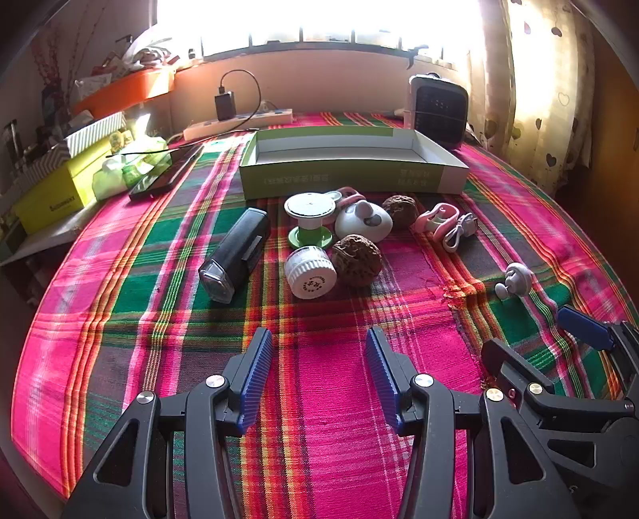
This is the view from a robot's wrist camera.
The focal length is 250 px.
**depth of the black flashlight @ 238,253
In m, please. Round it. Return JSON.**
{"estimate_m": 0.14}

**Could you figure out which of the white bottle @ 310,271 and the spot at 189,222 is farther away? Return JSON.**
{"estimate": "spot at 189,222"}

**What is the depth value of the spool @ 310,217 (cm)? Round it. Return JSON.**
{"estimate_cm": 15}

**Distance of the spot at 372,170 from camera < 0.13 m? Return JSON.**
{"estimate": false}

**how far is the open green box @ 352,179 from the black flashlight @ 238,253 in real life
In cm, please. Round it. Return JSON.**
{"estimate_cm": 14}

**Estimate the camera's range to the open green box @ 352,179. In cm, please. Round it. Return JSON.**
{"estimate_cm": 22}

